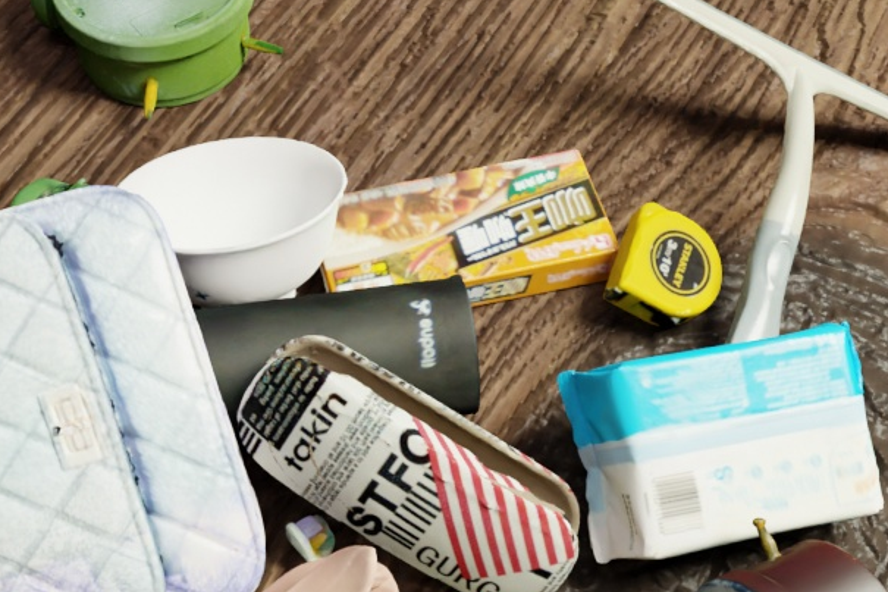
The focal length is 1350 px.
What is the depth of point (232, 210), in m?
0.651
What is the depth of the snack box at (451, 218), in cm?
71.8
